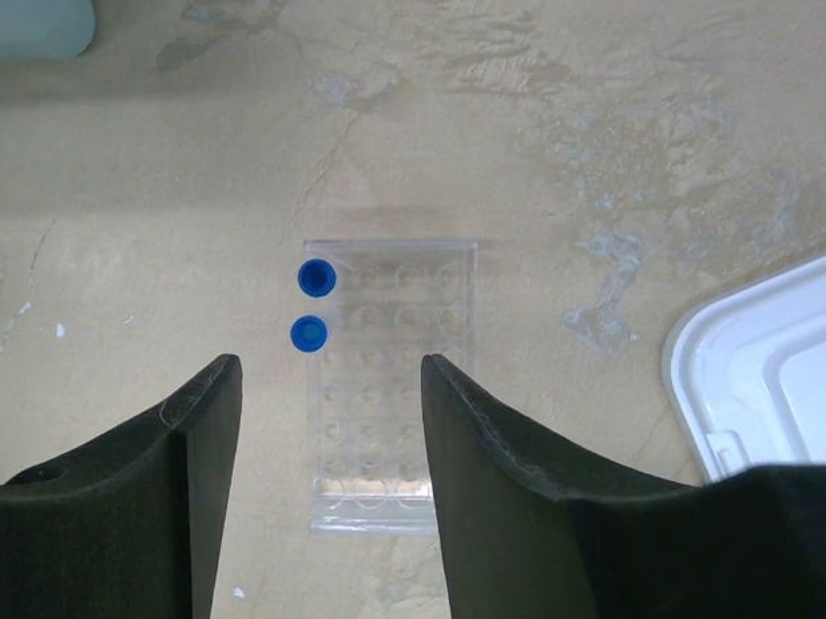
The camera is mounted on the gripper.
The white lid is to the right of the end effector, true? Write 1 for yes and 0 for no.
1
Give the along-axis distance from the fingertip plane to the white lid. Give it in millimetres. Roughly is fine.
68
